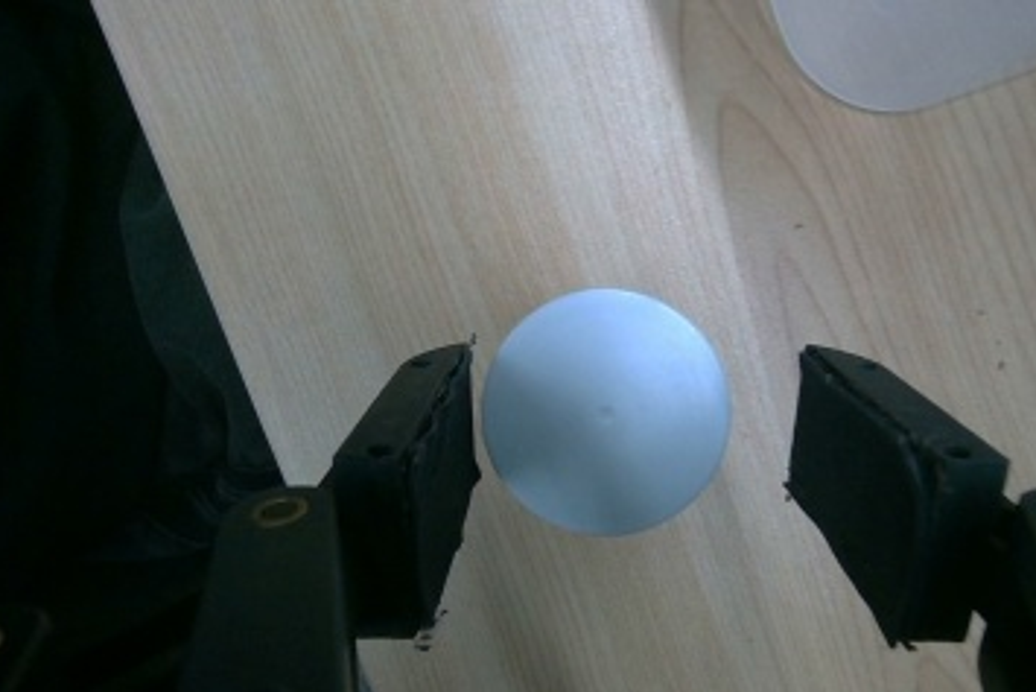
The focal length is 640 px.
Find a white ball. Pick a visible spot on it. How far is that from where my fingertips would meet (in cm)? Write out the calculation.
Where the fingertips would meet: pixel (629, 387), depth ≈ 11.2 cm
White ball: pixel (605, 398), depth ≈ 10.0 cm
Ahead = object depth − fingertip depth = 10.0 − 11.2 = -1.2 cm
Right of the fingertips ≈ -0.5 cm
Down from the fingertips ≈ 0.1 cm
Distance = √(ahead² + right² + down²) = √((-1.2)² + (-0.5)² + 0.1²) = 1.3 cm
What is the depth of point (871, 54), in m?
0.152
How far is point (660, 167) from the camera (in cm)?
15.3
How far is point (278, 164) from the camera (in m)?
0.152
